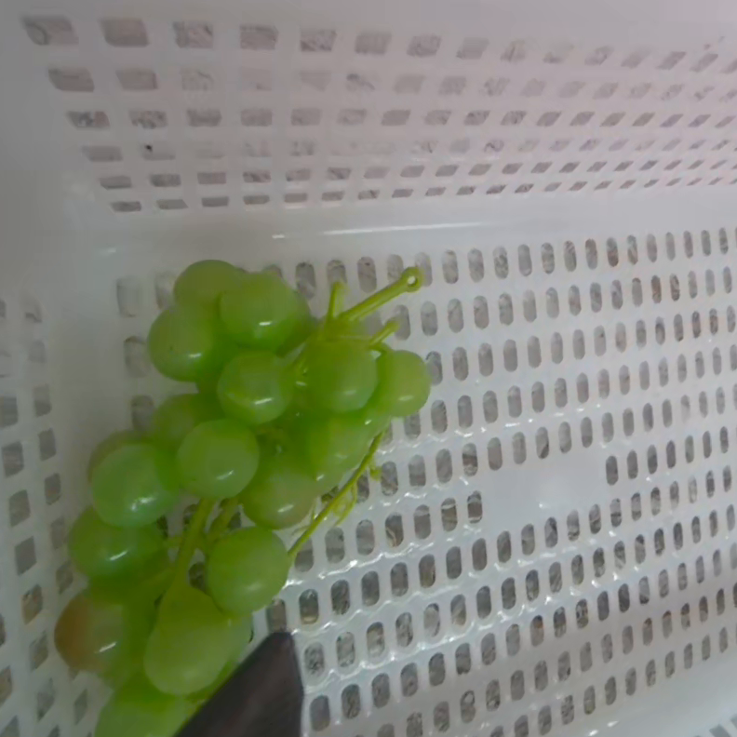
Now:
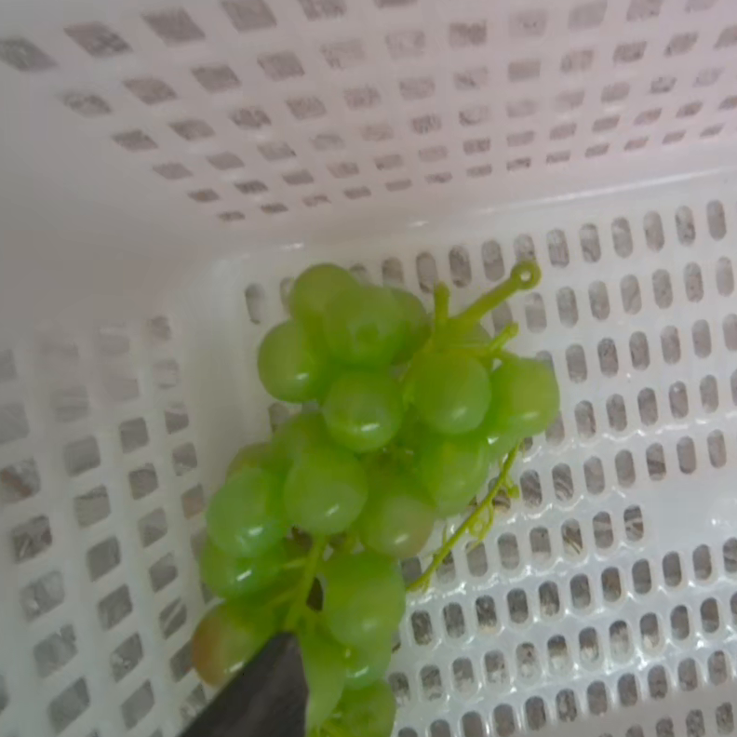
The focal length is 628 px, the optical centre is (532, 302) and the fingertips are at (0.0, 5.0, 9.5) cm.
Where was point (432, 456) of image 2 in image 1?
[318, 432]
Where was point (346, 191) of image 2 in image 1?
[219, 196]
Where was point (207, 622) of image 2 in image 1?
[74, 605]
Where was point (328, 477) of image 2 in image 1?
[223, 445]
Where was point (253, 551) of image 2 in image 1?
[144, 520]
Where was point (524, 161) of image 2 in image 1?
[374, 192]
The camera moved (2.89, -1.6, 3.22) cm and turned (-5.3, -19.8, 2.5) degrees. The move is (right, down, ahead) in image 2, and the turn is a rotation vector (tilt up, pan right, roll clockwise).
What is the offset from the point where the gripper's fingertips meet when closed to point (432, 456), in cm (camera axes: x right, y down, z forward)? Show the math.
Same point in image 1: (318, 432)
Lens distortion: small
Corrected for the turn = (318, 432) rotated by (5.3, 19.8, -2.5) degrees = (548, 371)
Parallax in x = 548 - 432 = 116 px
Pixels from centre = 548 - 532 = 16 px
Depth = (focal length × move right - pixels from centre × move ahead) / parallax = (628 × 2.89 - 16 × 3.22) / 116 = (1814.92 - 51.52) / 116 = 1763.4 / 116 = 15.2 cm
Right of the camera ≈ -2.4 cm
Down from the camera ≈ 3.5 cm
From the fingertips = (right, down, depth) - fingertips = (-2.4, 3.5, 15.2) - (0.0, 5.0, 9.5) = (-2.4, -1.5, 5.7) cm
Would the fingertips close on that exact spot? no
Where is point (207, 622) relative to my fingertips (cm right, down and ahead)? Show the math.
Same point in image 1: (74, 605)
Lens distortion: small
Corrected for the turn = (74, 605) rotated by (5.3, 19.8, -2.5) degrees = (367, 508)
Parallax in x = 367 - 207 = 160 px
Pixels from centre = 367 - 532 = -165 px
Depth = (focal length × move right - pixels from centre × move ahead) / parallax = (628 × 2.89 - (-165) × 3.22) / 160 = (1814.92 - (-531.3)) / 160 = 2346.22 / 160 = 14.7 cm
Right of the camera ≈ -7.7 cm
Down from the camera ≈ 7.0 cm
From the fingertips = (right, down, depth) - fingertips = (-7.7, 7.0, 14.7) - (0.0, 5.0, 9.5) = (-7.7, 2.0, 5.2) cm
Would the fingertips close on that exact spot? no
